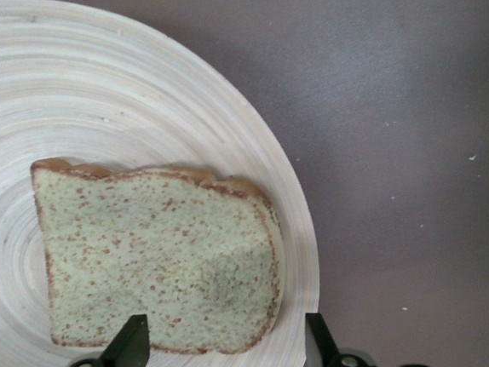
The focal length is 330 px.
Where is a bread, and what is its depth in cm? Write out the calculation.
Position in the image: (176, 245)
Endpoints: (45, 251), (284, 266)
Size in the image = sqrt((284 - 45)**2 + (266 - 251)**2) = 239 px
Actual size ~ 14.2 cm
Depth = focal length * actual size / size in the image = 330 * 14.2 / 239 = 19.6 cm
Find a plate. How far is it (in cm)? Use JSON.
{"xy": [82, 83], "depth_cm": 17.6}
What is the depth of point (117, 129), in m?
0.19
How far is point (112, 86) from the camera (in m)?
0.17
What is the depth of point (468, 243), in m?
0.22
